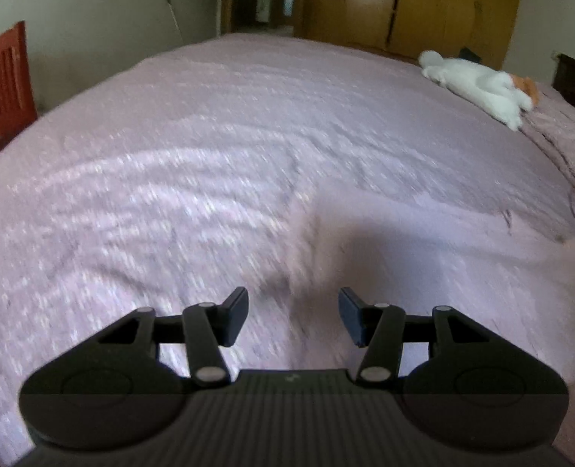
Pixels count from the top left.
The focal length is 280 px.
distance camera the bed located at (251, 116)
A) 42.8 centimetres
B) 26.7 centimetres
A) 42.8 centimetres
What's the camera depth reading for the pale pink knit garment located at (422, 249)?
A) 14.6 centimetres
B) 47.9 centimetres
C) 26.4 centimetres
C) 26.4 centimetres
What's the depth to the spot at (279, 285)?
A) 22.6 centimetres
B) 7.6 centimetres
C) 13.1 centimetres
A) 22.6 centimetres
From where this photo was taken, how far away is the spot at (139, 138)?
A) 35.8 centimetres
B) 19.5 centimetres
A) 35.8 centimetres
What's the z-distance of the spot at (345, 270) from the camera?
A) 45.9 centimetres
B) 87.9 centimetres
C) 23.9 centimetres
C) 23.9 centimetres
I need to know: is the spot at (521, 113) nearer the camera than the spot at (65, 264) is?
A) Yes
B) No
B) No
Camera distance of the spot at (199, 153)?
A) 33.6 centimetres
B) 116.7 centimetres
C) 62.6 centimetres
A) 33.6 centimetres
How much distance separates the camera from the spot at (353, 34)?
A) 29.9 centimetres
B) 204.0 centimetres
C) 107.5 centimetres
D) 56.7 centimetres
B) 204.0 centimetres
